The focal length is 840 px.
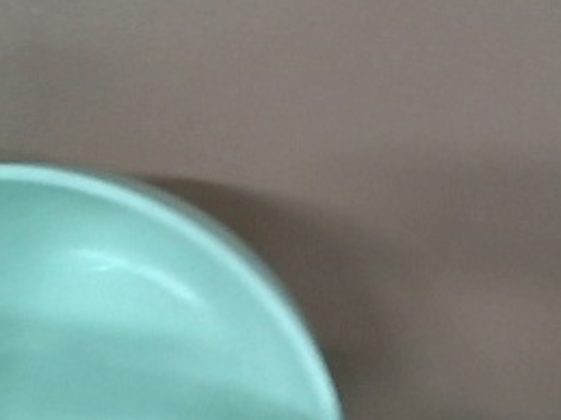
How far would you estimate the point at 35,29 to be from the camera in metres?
0.214

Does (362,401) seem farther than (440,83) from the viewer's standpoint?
Yes

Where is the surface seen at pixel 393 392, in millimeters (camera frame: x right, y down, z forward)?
(31, 50, 229)

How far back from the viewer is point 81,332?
0.231 m

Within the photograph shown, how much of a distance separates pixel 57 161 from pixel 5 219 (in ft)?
0.067

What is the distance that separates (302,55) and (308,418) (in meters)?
0.089

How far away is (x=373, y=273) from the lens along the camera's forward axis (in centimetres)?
22.1

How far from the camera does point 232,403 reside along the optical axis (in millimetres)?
223

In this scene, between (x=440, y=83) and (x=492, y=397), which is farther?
(x=492, y=397)

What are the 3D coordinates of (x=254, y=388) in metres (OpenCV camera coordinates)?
(-0.006, 0.046, 0.218)

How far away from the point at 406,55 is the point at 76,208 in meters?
0.090

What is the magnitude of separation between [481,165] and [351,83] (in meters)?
0.039

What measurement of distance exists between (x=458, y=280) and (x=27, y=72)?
123 mm

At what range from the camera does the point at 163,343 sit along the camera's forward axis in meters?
0.227

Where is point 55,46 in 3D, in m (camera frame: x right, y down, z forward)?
(-0.056, -0.041, 0.215)

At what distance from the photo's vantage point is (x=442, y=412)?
0.750 ft

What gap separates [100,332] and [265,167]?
6.4 cm

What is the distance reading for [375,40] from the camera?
0.670ft

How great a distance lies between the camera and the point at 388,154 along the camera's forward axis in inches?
8.33

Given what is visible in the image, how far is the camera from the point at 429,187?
212 mm

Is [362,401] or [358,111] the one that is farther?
[362,401]
